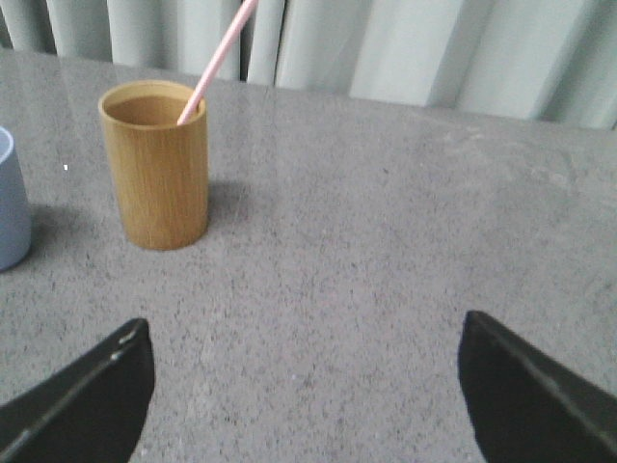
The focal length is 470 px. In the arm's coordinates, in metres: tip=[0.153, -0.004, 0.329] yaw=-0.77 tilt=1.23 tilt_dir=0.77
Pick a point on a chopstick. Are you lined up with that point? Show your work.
Chopstick: at (219, 57)
Going straight down, the gripper lands: below the picture
Offset right in the picture ≈ -0.070 m
Offset up in the picture ≈ 0.309 m
Picture right, in the arm's axes = (cos(yaw), sin(yaw)) = (cos(-0.77), sin(-0.77)) = (0.718, -0.696)
Picture up, in the arm's axes = (-sin(yaw), cos(yaw)) = (0.696, 0.718)
Move = offset right · picture right + offset up · picture up = -0.070 · (0.718, -0.696) + 0.309 · (0.696, 0.718) = (0.165, 0.271) m
Target = tip + move = (0.153, -0.004) + (0.165, 0.271) = (0.318, 0.267) m
Distance to move = √(0.165² + 0.271²) = 0.317 m
Lined up (within 0.02 m)? 0.317 ≥ 0.02, so no
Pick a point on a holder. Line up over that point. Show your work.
Holder: at (156, 167)
Going straight down, the gripper lands: below the picture
Offset right in the picture ≈ -0.114 m
Offset up in the picture ≈ 0.244 m
Picture right, in the arm's axes = (cos(yaw), sin(yaw)) = (cos(-0.77), sin(-0.77)) = (0.718, -0.696)
Picture up, in the arm's axes = (-sin(yaw), cos(yaw)) = (0.696, 0.718)
Move = offset right · picture right + offset up · picture up = -0.114 · (0.718, -0.696) + 0.244 · (0.696, 0.718) = (0.088, 0.255) m
Target = tip + move = (0.153, -0.004) + (0.088, 0.255) = (0.241, 0.251) m
Distance to move = √(0.088² + 0.255²) = 0.270 m
Already lined up (within 0.02 m)? 0.270 ≥ 0.02, so no
